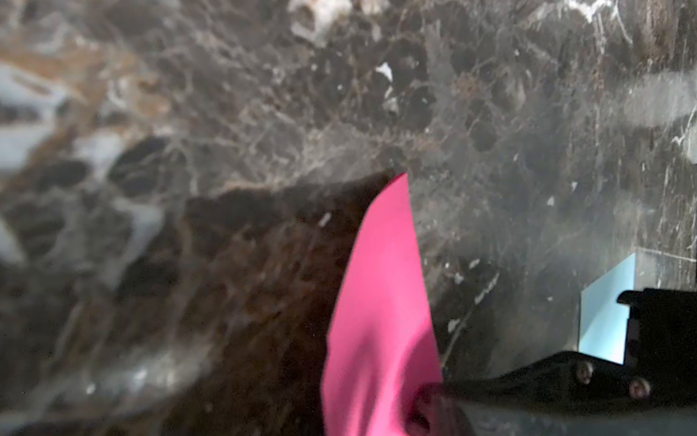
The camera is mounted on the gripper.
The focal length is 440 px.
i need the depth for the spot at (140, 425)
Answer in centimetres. approx. 7.2 cm
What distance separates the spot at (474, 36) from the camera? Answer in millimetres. approx. 125 mm
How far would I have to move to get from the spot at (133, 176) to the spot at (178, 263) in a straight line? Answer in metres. approx. 0.014 m
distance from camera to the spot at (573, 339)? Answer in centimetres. approx. 21.6 cm
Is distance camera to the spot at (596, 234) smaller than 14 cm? no
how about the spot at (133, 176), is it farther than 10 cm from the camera no
